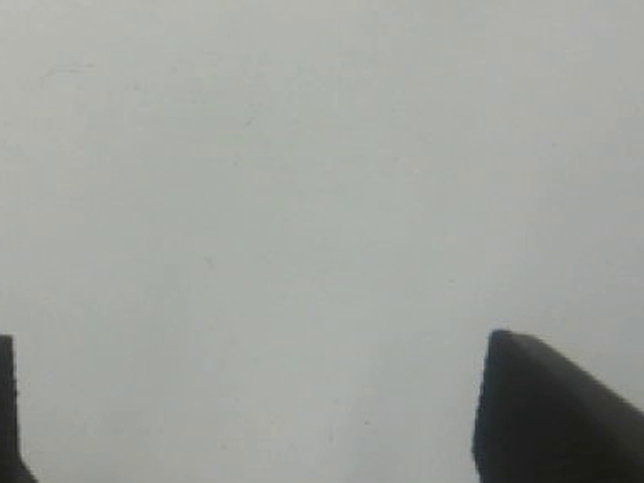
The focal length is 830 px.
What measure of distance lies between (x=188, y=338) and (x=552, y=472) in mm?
283

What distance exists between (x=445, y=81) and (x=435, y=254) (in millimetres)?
90

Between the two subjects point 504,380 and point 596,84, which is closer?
point 504,380

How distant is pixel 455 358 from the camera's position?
380mm

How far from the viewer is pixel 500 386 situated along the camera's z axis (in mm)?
116

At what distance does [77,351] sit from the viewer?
0.365 metres

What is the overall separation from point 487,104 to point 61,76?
8.30 inches

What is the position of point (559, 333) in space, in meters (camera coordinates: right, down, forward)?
(0.104, 0.040, 0.387)

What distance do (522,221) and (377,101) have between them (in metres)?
0.089

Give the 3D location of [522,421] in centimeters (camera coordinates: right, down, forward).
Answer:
(2.5, 2.2, 10.9)

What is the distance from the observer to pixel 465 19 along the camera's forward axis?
42.8cm

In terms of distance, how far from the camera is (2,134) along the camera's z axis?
389mm

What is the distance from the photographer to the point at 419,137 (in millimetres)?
409

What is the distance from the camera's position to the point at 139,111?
39.9cm

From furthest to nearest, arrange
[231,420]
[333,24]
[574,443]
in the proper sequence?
[333,24], [231,420], [574,443]

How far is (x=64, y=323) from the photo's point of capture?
36.8cm

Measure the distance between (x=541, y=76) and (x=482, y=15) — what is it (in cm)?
4.3

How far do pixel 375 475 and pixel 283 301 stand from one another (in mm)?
82

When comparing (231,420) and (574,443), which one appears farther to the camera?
(231,420)

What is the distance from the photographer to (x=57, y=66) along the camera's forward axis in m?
0.401

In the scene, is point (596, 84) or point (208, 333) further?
point (596, 84)

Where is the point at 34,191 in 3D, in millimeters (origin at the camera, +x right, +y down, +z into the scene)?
(-135, -23, 383)

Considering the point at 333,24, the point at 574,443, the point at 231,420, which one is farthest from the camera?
the point at 333,24
